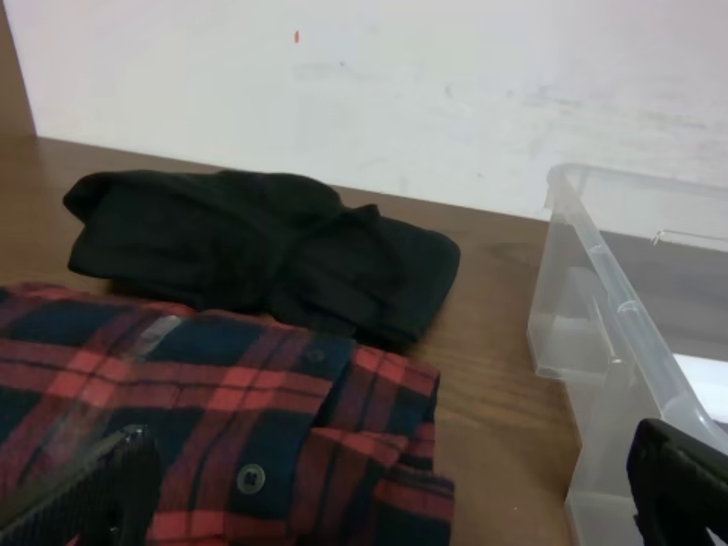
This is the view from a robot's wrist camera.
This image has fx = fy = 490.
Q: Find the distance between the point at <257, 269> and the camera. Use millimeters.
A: 345
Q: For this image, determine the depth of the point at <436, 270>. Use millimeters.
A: 398
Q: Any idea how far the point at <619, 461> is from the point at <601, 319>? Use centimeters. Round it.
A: 7
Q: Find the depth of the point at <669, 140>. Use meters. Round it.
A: 0.52
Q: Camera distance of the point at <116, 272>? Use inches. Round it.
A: 13
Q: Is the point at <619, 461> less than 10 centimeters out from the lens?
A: no
